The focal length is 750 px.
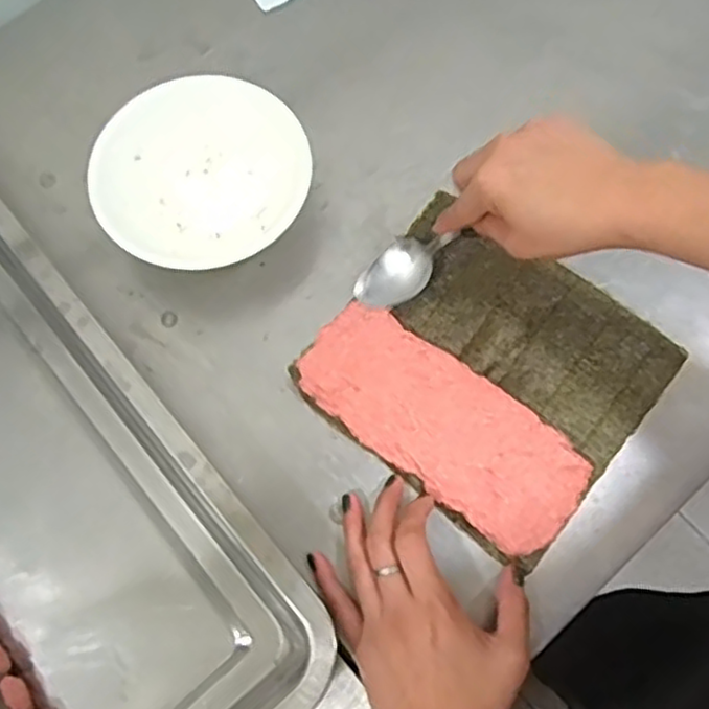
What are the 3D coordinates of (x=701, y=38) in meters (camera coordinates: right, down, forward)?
(0.272, -0.249, 0.587)

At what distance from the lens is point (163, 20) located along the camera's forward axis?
22.97 inches

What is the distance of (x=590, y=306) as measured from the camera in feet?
1.657

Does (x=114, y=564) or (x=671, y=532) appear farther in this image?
(x=671, y=532)

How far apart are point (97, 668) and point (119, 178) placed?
31.7cm

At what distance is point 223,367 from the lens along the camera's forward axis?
1.649ft

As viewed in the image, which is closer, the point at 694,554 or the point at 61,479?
the point at 61,479

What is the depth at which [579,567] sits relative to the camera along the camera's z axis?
1.501ft

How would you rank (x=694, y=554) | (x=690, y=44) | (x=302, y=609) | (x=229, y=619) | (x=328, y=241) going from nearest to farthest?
1. (x=302, y=609)
2. (x=229, y=619)
3. (x=328, y=241)
4. (x=690, y=44)
5. (x=694, y=554)

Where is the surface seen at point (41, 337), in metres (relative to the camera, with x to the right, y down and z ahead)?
(-0.214, -0.012, 0.510)

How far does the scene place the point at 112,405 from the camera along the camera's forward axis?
19.36 inches

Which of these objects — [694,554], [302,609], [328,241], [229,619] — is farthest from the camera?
[694,554]

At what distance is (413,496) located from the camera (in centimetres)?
47.2

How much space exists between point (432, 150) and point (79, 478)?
0.339 m

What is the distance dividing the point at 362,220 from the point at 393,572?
0.248 m

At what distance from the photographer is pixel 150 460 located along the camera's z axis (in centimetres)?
47.9

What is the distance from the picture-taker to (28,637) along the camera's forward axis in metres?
0.455

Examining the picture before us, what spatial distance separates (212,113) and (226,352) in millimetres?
176

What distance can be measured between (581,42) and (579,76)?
32mm

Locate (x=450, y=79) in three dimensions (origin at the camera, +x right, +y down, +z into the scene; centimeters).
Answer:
(7.4, -21.3, 58.0)

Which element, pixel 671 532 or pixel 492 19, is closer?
pixel 492 19

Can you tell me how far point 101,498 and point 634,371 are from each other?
354 mm

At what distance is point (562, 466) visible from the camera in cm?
46.7
